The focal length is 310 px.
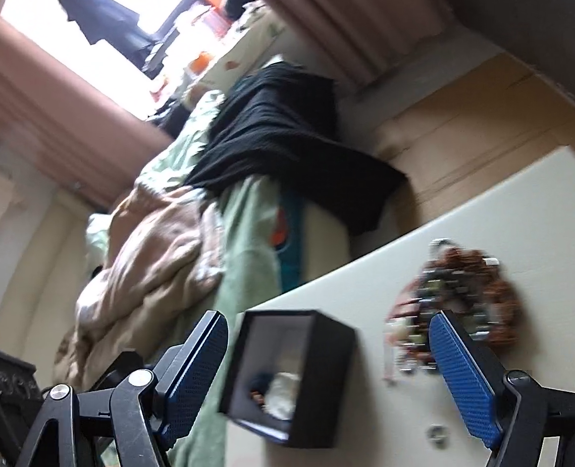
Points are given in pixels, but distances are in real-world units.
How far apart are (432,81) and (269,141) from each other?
2.660 feet

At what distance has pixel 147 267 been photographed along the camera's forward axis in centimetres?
56.2

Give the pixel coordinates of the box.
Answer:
(292, 380)

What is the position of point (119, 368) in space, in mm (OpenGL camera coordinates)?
(-102, -78, -153)

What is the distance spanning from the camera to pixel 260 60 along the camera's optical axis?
4.534 feet

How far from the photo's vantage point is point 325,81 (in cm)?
105.3

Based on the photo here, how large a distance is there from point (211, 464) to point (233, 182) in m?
0.544

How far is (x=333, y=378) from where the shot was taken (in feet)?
0.755

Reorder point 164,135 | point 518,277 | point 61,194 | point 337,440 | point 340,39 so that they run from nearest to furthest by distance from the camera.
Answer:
point 518,277 < point 337,440 < point 340,39 < point 164,135 < point 61,194

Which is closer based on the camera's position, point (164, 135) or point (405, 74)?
point (405, 74)

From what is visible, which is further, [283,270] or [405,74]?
[405,74]

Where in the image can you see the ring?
(436, 434)

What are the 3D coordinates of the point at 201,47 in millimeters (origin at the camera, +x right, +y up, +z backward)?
(-662, 1335, -1909)

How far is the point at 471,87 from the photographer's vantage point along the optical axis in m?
0.868

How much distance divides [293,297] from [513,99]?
35.74 inches

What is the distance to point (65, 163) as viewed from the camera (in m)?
1.752

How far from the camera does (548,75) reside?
595 millimetres

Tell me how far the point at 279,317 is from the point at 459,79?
1125 mm

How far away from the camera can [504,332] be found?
0.151 meters
